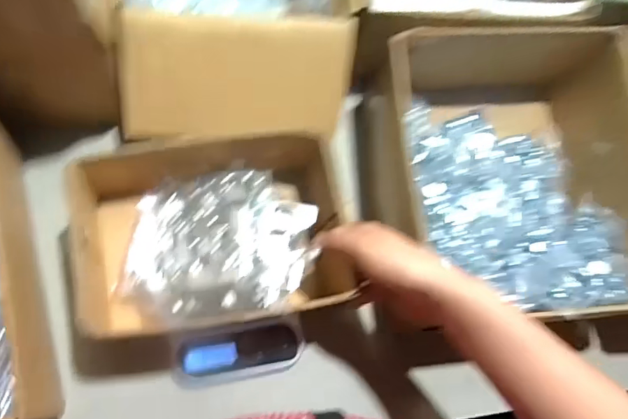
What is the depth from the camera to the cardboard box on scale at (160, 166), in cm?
47.7
